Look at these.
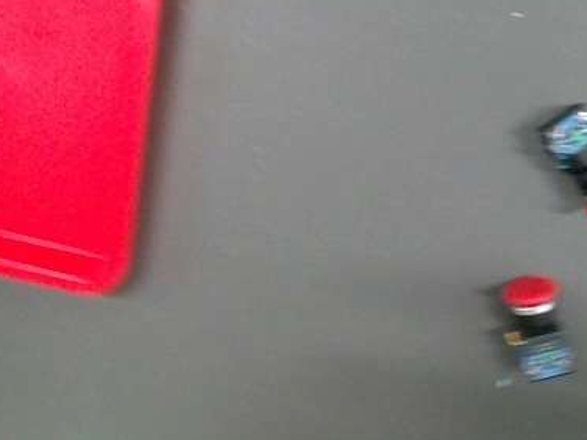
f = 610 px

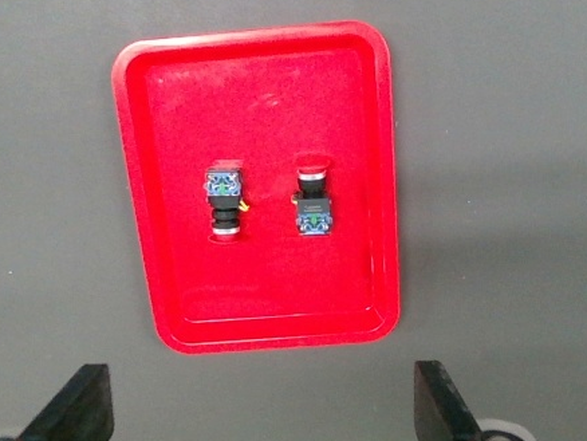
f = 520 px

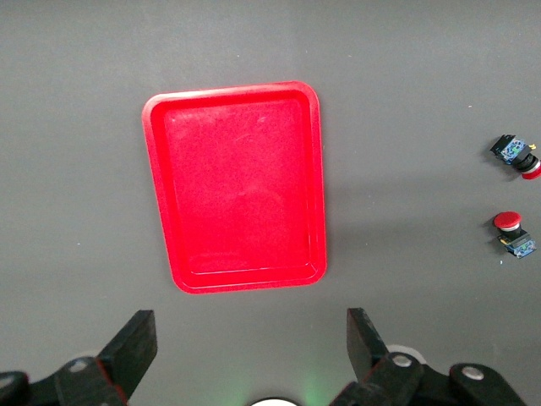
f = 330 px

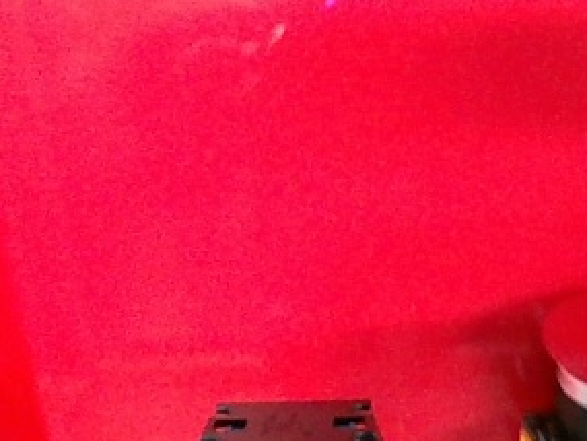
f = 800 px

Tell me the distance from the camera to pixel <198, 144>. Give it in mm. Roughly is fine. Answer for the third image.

527 mm

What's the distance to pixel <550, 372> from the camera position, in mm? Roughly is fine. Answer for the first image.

462 mm

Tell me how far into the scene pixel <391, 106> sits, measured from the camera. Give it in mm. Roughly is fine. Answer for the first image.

456 mm

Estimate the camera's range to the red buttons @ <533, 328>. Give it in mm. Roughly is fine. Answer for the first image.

457 mm

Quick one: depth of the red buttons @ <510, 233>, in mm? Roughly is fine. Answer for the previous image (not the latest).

550 mm

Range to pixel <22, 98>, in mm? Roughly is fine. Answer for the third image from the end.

527 mm

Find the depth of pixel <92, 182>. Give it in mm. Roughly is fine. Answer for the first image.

490 mm

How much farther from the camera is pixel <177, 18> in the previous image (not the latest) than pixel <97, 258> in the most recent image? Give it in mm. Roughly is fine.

257 mm

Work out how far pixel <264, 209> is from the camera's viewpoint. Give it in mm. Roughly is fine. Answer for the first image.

483 mm

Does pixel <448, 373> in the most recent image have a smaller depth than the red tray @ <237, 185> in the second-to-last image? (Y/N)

Y

